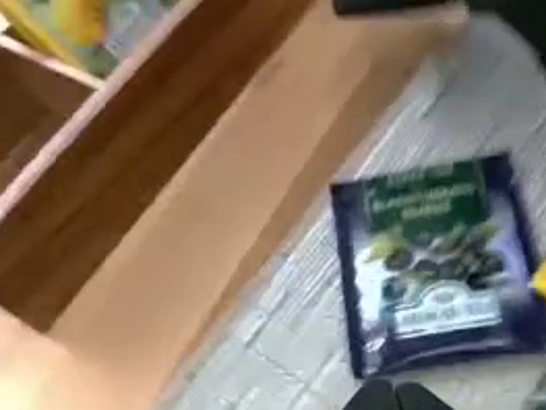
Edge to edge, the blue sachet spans 6.7 centimetres.
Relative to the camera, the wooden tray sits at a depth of 24.5 centimetres.
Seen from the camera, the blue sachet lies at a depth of 23.4 centimetres.
